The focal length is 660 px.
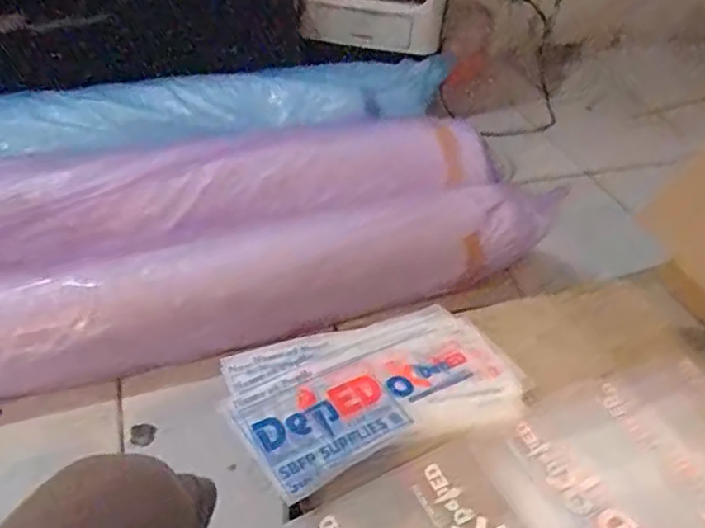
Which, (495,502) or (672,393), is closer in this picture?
(495,502)

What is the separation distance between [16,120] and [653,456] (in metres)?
1.20

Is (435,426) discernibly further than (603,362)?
No

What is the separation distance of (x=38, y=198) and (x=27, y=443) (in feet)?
1.42

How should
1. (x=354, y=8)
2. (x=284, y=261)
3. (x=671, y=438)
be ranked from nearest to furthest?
(x=671, y=438)
(x=284, y=261)
(x=354, y=8)

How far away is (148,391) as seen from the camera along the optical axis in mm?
1091

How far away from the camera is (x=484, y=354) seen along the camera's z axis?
2.210 feet

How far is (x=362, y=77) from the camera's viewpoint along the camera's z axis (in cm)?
157.9

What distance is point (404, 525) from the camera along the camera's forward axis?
0.54 m

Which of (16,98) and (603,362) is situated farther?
(16,98)

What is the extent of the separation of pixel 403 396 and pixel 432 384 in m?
0.04

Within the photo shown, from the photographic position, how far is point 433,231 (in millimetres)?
1222

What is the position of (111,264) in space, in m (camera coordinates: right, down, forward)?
(-0.404, 0.001, 1.084)

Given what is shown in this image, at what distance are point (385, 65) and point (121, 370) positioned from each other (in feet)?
3.23

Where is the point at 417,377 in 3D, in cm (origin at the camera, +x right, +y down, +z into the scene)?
(6.2, 10.9, 63.8)

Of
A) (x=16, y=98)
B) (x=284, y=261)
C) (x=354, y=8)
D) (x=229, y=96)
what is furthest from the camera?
(x=354, y=8)

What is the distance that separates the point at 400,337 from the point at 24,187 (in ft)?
2.76

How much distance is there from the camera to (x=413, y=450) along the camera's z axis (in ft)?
1.90

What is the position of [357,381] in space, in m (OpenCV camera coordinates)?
(0.004, 0.110, 0.618)

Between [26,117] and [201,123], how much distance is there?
35.0cm

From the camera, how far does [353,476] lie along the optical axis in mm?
555

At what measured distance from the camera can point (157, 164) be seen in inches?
49.37

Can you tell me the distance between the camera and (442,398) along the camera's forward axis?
2.035ft
